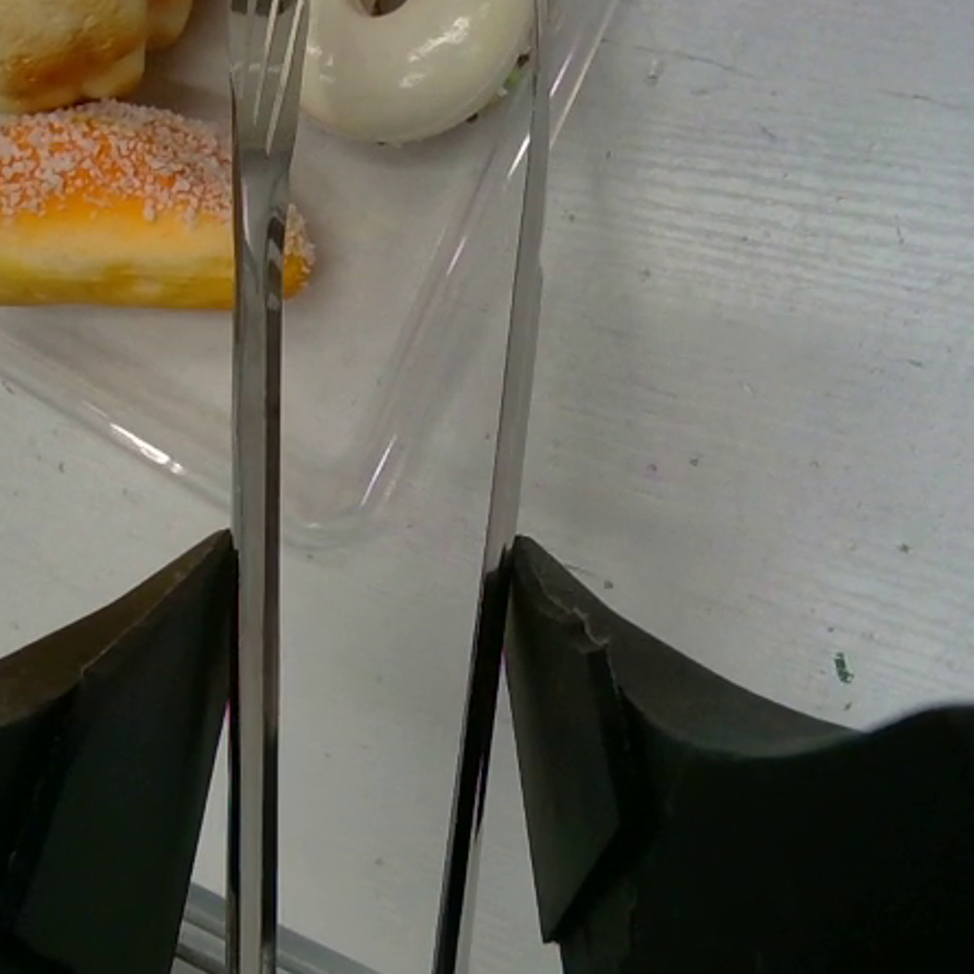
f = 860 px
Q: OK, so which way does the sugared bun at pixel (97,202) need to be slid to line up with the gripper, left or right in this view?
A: right
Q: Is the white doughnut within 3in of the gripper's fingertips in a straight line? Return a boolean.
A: false
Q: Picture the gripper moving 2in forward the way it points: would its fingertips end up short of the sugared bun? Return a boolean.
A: true
